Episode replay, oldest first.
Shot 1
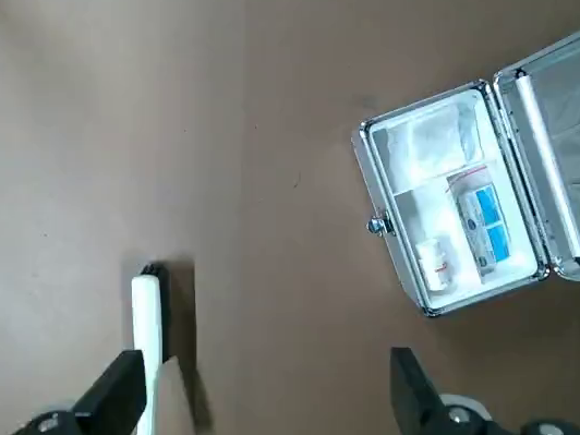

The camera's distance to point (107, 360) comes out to 64.6 centimetres.
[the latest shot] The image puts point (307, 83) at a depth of 60.0 centimetres.
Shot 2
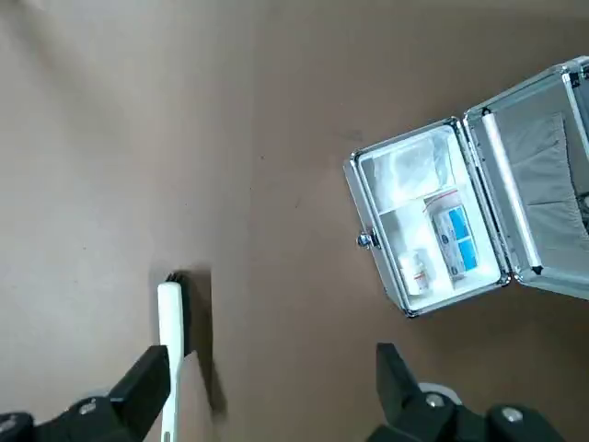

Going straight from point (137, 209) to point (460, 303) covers 58.9 centimetres.
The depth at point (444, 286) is 51.3 centimetres.
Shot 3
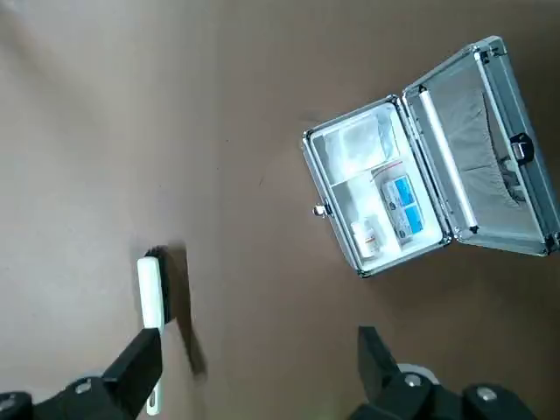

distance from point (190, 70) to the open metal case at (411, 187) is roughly 44.8 centimetres
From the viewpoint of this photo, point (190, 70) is 62.6 centimetres away.
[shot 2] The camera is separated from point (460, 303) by 62.2 centimetres.
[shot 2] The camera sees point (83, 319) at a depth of 63.4 centimetres.
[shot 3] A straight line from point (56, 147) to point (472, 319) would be 87.0 centimetres long.
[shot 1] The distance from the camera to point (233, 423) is 64.9 centimetres.
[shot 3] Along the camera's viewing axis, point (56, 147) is 64.0 centimetres out.
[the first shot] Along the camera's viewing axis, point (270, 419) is 64.7 centimetres out.
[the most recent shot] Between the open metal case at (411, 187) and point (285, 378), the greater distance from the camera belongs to point (285, 378).
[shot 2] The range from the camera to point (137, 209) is 62.0 centimetres.
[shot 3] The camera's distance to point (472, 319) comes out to 66.0 centimetres.
